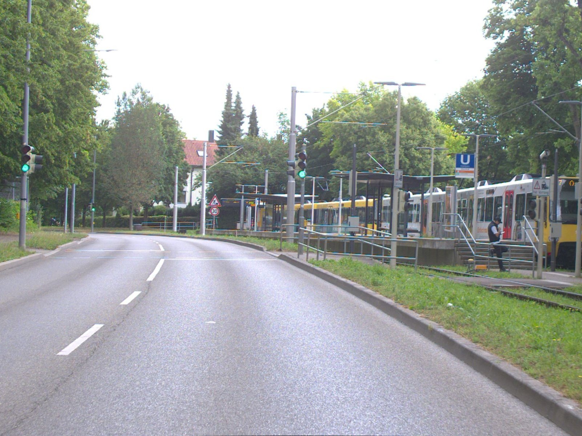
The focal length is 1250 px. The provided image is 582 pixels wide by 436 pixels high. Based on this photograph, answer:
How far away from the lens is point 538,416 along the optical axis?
9.00 metres

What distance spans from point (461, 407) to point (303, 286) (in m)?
13.2

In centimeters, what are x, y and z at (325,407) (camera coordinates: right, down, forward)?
(26, 141, 932)

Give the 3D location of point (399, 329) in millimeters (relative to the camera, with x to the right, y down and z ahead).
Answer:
(1300, 1328, 14944)

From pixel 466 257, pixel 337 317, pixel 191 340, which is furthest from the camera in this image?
pixel 466 257

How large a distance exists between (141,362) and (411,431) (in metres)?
4.21

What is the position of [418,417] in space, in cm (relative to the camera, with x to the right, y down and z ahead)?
(91, 141, 889)

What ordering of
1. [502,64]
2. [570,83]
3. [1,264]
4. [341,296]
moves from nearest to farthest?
[341,296] → [1,264] → [570,83] → [502,64]

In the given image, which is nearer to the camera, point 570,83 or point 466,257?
point 466,257

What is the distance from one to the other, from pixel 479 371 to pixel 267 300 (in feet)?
26.4

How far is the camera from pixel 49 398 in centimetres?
970

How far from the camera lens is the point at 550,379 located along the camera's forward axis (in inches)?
388

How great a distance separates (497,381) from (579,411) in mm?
2291

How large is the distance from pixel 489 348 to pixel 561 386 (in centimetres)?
246

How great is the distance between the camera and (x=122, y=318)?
52.5ft

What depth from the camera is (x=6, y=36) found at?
116 ft

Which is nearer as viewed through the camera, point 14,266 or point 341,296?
point 341,296

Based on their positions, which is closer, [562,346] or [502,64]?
[562,346]

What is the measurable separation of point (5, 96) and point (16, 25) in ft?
24.1

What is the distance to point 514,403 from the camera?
31.1ft

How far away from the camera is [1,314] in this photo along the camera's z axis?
1637cm

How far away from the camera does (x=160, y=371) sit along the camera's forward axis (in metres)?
11.2

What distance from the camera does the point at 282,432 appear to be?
8.28 metres
